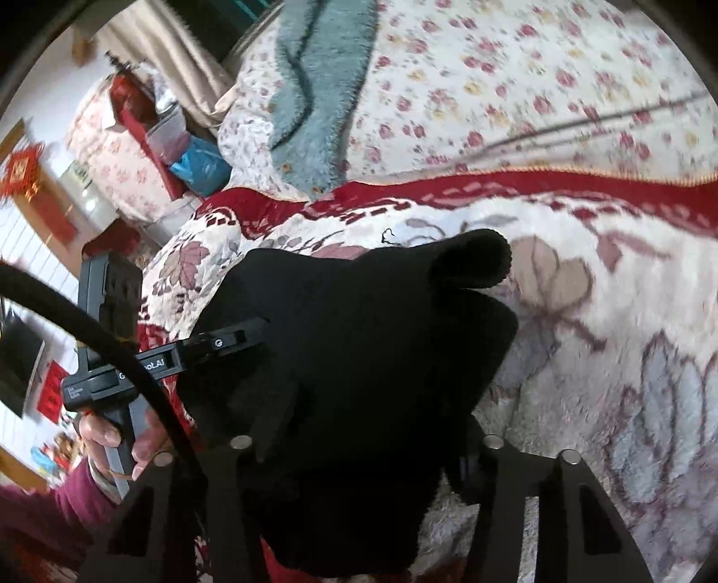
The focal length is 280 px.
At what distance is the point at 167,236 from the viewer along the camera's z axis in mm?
1320

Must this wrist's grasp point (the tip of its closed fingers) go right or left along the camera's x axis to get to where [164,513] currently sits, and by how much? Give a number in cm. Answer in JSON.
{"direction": "left", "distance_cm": 5.0}

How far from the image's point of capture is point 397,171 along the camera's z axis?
421 millimetres

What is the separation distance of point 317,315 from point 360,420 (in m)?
0.066

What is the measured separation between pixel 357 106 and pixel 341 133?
2.45 inches

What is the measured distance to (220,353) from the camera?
17.0cm

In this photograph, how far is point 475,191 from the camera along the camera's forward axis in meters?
0.274

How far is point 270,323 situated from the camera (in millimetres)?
175

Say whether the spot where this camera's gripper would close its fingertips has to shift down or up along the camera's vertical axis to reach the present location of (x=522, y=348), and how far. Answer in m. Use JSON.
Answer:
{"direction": "up", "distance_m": 0.021}

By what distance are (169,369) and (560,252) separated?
26.2 centimetres

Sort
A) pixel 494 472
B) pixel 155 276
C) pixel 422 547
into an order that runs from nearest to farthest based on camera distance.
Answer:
pixel 494 472 → pixel 422 547 → pixel 155 276

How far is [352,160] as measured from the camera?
0.461m

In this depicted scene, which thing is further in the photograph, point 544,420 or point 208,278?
point 208,278

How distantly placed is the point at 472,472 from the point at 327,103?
57.9 cm

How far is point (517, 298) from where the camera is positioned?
150mm

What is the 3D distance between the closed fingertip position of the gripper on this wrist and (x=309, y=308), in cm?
6.1

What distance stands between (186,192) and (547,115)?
1.296 meters

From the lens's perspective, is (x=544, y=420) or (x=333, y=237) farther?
(x=333, y=237)

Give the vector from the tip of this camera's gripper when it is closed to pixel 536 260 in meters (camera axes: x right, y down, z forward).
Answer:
(0.120, -0.077, 0.032)

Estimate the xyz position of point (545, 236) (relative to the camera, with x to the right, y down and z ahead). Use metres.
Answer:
(0.141, -0.063, 0.172)

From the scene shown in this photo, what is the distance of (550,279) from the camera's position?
14.6cm

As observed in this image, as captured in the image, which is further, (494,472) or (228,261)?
(228,261)

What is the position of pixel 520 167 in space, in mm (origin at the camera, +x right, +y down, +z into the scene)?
(215, -204, 290)

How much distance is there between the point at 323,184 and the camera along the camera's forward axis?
514 millimetres

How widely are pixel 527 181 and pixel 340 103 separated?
1.168ft

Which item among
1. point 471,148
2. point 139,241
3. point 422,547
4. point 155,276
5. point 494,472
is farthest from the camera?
point 139,241

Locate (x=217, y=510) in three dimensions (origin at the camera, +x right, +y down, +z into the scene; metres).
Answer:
(-0.035, 0.046, 0.049)
